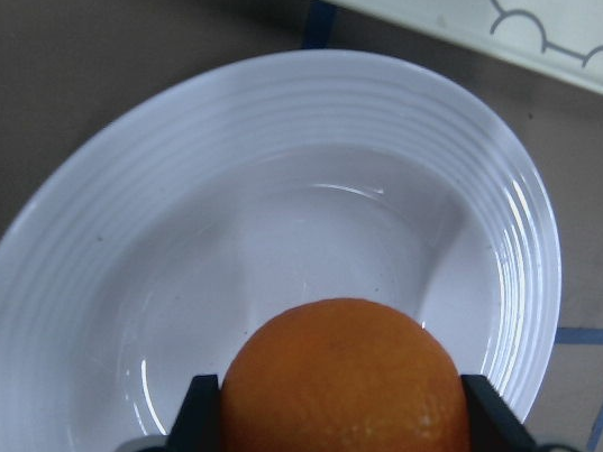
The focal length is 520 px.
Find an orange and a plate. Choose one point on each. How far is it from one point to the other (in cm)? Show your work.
Orange: pixel (340, 390), depth ≈ 13.3 cm
Plate: pixel (285, 180), depth ≈ 17.8 cm
Offset across the image ≈ 5.9 cm
Depth offset = 17.8 − 13.3 = 4.5 cm
Straight-line distance = √(offset across the image² + depth offset²) = √(5.9² + 4.5²) = 7.4 cm
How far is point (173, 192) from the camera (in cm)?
15.9
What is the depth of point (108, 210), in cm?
15.1
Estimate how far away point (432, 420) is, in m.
0.13
